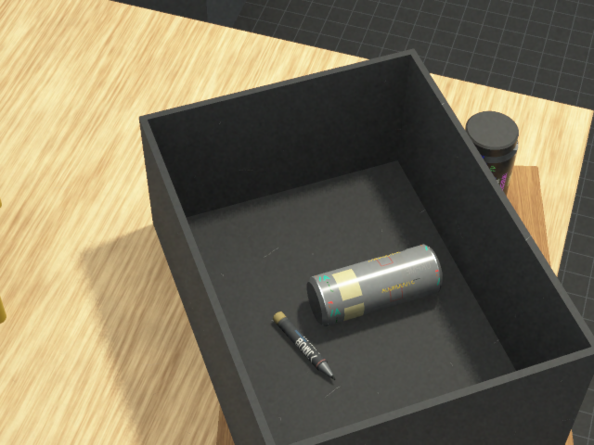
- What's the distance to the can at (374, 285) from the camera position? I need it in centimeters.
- Around 117.2 cm.
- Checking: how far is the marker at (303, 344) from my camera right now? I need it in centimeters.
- 117.0 cm, roughly.
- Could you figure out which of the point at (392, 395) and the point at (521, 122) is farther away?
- That's the point at (521, 122).
